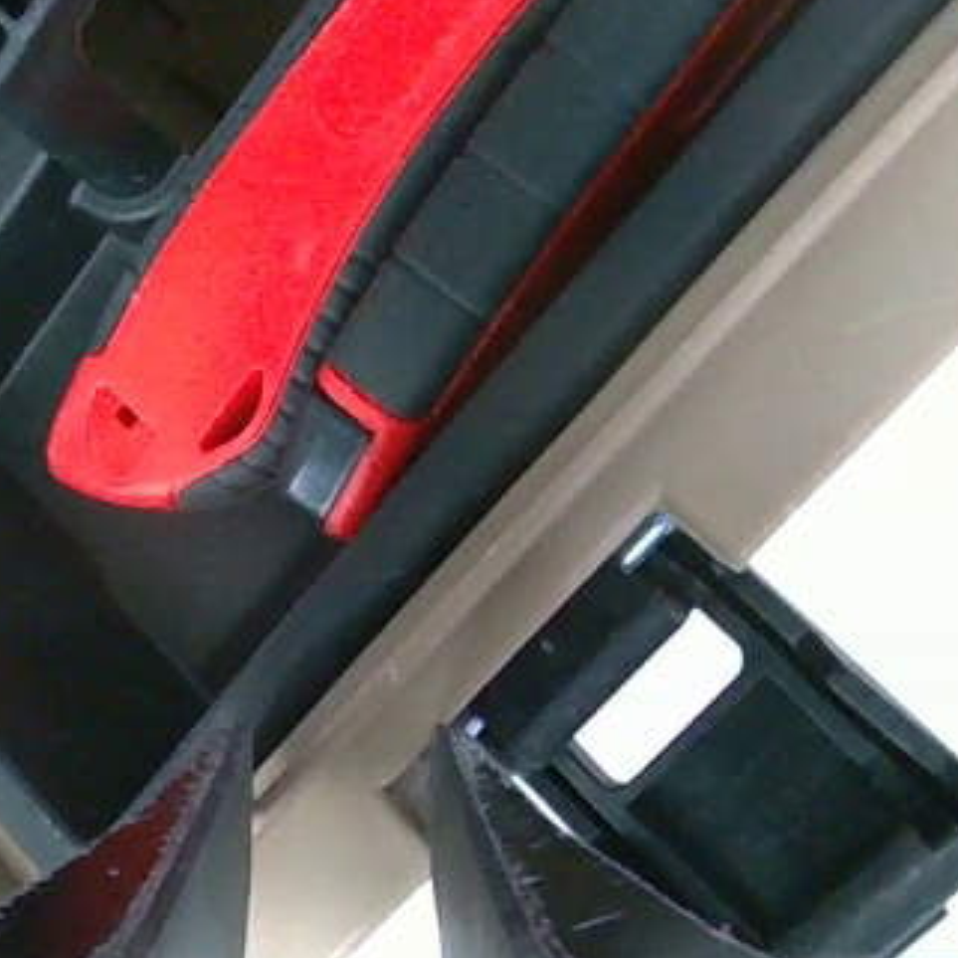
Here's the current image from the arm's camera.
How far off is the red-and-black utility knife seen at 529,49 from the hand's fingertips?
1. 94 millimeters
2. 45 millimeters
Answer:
1. 94 millimeters
